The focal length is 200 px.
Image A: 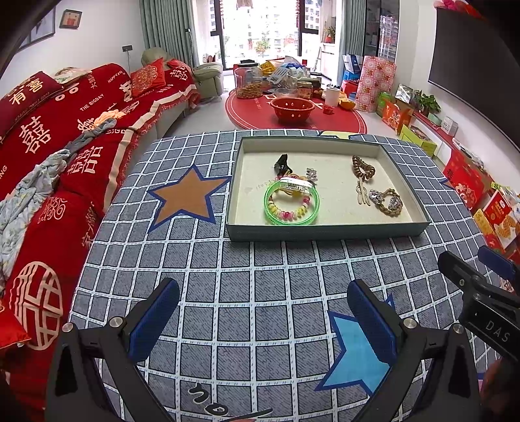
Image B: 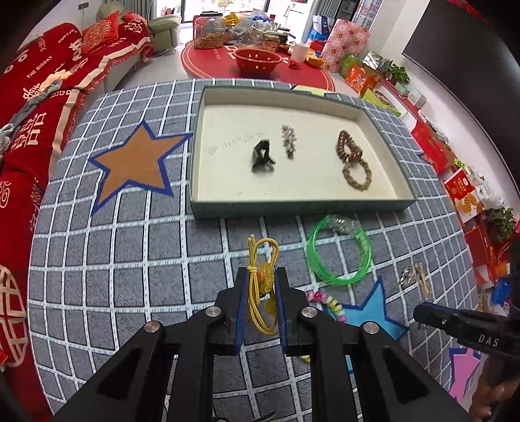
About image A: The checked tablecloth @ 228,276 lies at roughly 22 centimetres from the camera.
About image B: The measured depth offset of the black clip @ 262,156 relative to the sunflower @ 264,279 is 9 centimetres.
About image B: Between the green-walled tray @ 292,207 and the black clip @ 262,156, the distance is 7 centimetres.
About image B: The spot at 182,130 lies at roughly 24 centimetres from the camera.
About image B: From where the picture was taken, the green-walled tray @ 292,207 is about 19 centimetres away.
